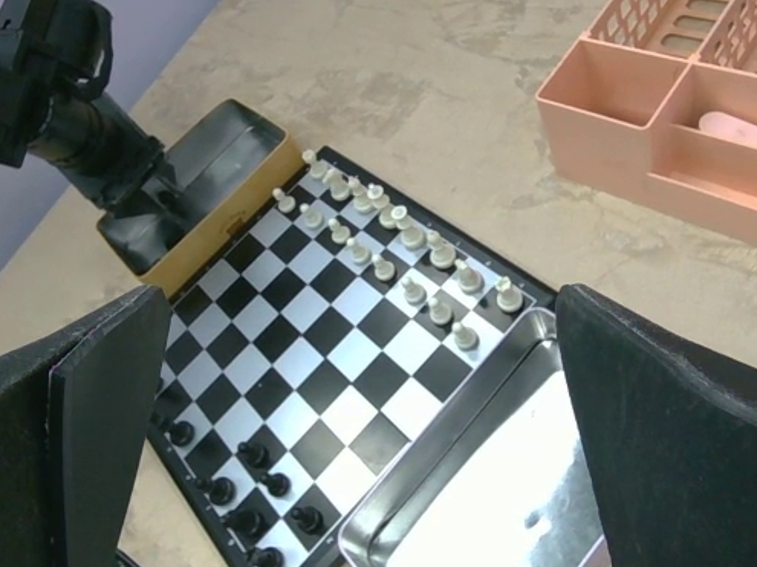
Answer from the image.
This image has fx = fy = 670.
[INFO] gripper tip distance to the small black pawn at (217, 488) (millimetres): 369
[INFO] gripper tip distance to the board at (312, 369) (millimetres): 358
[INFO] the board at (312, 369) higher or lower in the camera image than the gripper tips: lower
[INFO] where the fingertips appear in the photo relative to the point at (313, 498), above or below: above
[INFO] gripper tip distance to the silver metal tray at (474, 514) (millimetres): 311
